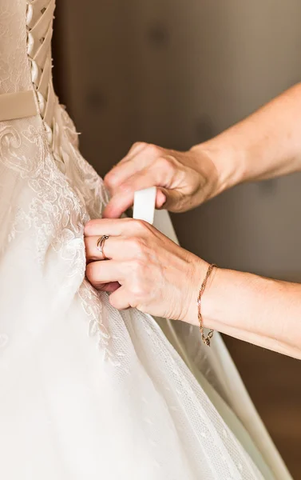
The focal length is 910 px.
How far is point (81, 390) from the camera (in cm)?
72.9
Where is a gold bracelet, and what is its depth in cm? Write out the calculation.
Location: (199, 313)
Edge pixels: (203, 342), (209, 265)
Size in the image = sqrt((209 - 203)^2 + (342 - 265)^2) = 77 px
Actual size: about 7.2 cm
Distance = focal length * actual size / size in the image = 910 * 7.2 / 77 = 85.1 cm
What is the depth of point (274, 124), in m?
1.062
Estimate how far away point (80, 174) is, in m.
0.912
